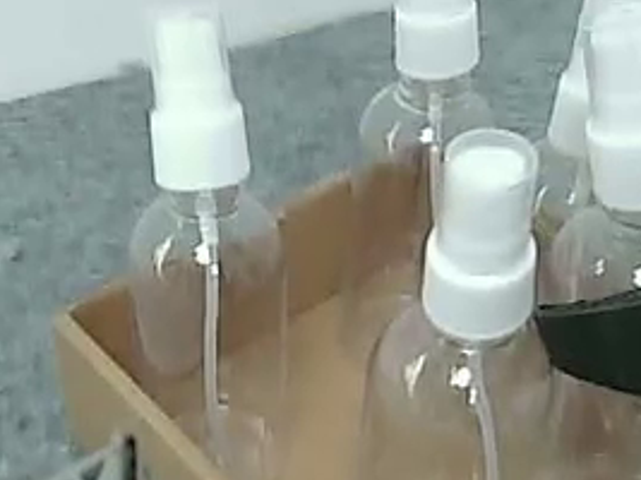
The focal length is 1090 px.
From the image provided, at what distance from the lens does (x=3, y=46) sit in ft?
1.847

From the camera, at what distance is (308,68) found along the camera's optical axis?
61.8 centimetres

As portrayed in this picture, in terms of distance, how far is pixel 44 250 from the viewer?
46.1cm

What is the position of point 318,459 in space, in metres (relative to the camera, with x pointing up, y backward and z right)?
(-0.079, -0.389, -0.001)

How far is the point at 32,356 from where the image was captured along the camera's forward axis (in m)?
0.416

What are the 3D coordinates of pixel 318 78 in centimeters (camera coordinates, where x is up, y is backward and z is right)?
(9.0, -61.3, -0.2)

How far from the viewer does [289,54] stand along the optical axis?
627 millimetres

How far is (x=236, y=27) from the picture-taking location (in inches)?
24.74

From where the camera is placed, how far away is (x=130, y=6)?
0.585 meters

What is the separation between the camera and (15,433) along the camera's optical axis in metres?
0.388

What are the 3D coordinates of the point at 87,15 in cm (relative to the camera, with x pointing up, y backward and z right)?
(11.9, -57.7, -12.4)

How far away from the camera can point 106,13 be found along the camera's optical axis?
581 mm
